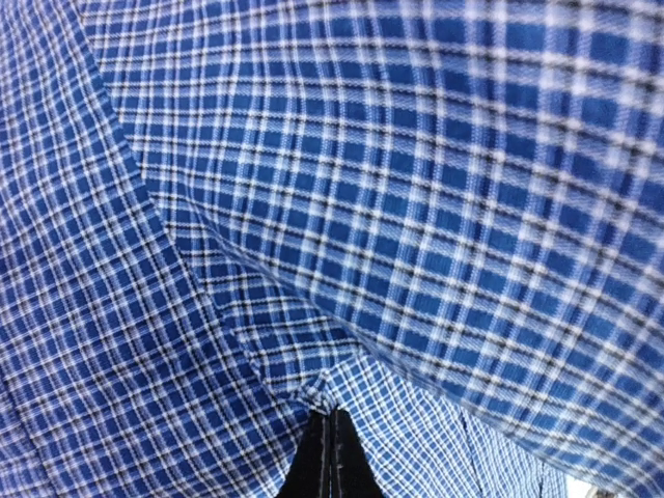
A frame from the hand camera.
The estimated depth of the surface at <103, 141> from the camera is 8.8 cm.
The straight-line distance between the surface at <218, 474> and the surface at <103, 141> is 10.4 cm.
When the surface at <472, 205> and the surface at <203, 344> are compared by camera distance, the farther is the surface at <203, 344>.
